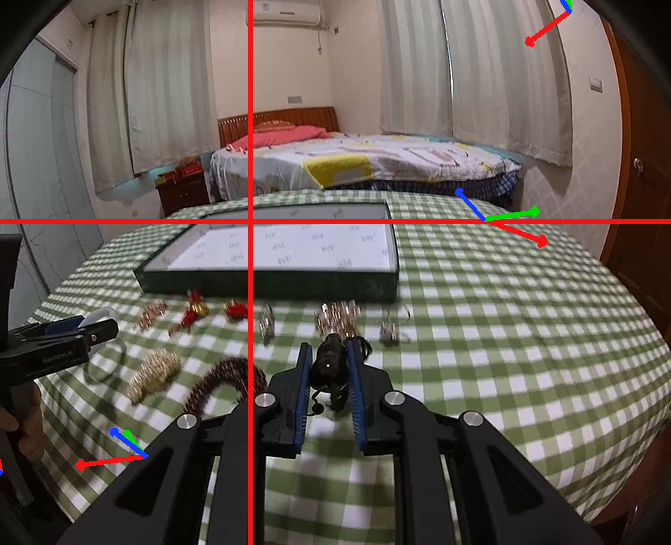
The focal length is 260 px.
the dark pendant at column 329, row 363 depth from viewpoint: 10.5 centimeters
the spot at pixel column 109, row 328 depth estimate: 17.2 centimeters
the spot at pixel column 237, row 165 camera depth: 127.9 centimeters
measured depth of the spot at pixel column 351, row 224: 39.5 centimeters
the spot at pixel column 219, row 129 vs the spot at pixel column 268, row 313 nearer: the spot at pixel column 268, row 313
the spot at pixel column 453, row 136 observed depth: 147.7 centimeters
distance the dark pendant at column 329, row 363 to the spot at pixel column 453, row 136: 200.2 centimeters
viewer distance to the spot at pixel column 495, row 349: 17.3 centimeters
